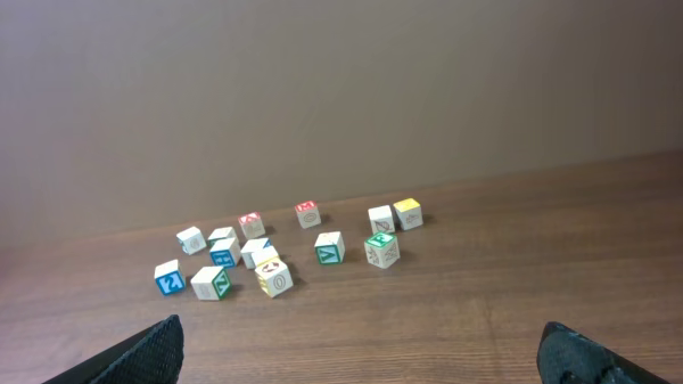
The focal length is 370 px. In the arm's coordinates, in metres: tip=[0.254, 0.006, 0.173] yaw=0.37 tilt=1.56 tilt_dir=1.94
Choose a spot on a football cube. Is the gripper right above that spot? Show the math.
Football cube: at (380, 245)
Where the gripper would land: below the picture
Offset right in the picture ≈ -0.007 m
Offset up in the picture ≈ 0.299 m
Picture right, in the arm's axes = (cos(yaw), sin(yaw)) = (cos(0.37), sin(0.37)) = (0.932, 0.362)
Picture up, in the arm's axes = (-sin(yaw), cos(yaw)) = (-0.362, 0.932)
Move = offset right × picture right + offset up × picture up = -0.007 × (0.932, 0.362) + 0.299 × (-0.362, 0.932) = (-0.115, 0.276) m
New position = tip + move = (0.254, 0.006) + (-0.115, 0.276) = (0.139, 0.282) m
Distance to move = √((-0.115)² + 0.276²) = 0.299 m
Lined up (within 0.02 m)? 0.299 ≥ 0.02, so no
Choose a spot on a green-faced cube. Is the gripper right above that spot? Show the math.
Green-faced cube: at (330, 240)
Where the gripper would land: below the picture
Offset right in the picture ≈ -0.070 m
Offset up in the picture ≈ 0.331 m
Picture right, in the arm's axes = (cos(yaw), sin(yaw)) = (cos(0.37), sin(0.37)) = (0.932, 0.362)
Picture up, in the arm's axes = (-sin(yaw), cos(yaw)) = (-0.362, 0.932)
Move = offset right × picture right + offset up × picture up = -0.070 × (0.932, 0.362) + 0.331 × (-0.362, 0.932) = (-0.185, 0.283) m
New position = tip + move = (0.254, 0.006) + (-0.185, 0.283) = (0.069, 0.289) m
Distance to move = √((-0.185)² + 0.283²) = 0.338 m
Lined up (within 0.02 m)? 0.338 ≥ 0.02, so no
